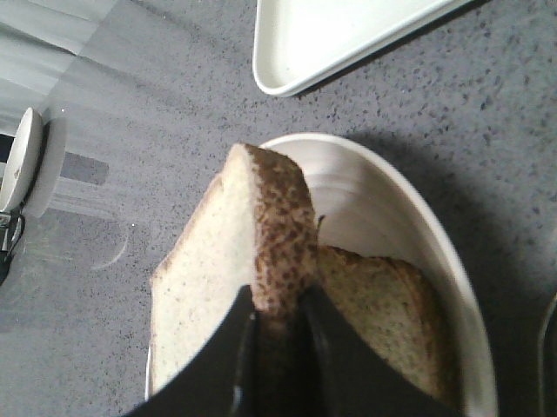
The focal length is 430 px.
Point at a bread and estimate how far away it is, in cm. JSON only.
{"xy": [381, 294], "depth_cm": 14.0}
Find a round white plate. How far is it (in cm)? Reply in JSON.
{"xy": [23, 173], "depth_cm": 75.5}
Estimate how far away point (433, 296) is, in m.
0.132
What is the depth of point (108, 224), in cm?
41.6
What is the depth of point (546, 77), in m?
0.138
